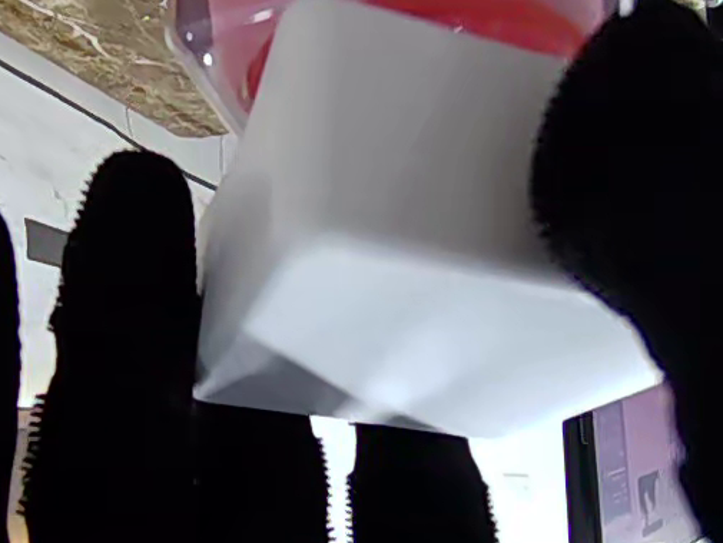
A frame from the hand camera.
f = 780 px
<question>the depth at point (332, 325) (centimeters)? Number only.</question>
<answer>8.9</answer>
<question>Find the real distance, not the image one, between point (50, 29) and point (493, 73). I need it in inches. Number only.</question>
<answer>27.2</answer>
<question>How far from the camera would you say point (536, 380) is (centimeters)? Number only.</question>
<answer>9.9</answer>
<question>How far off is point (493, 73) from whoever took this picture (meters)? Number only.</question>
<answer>0.090</answer>
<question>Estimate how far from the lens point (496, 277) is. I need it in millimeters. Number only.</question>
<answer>80</answer>
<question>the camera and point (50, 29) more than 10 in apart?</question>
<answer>yes</answer>
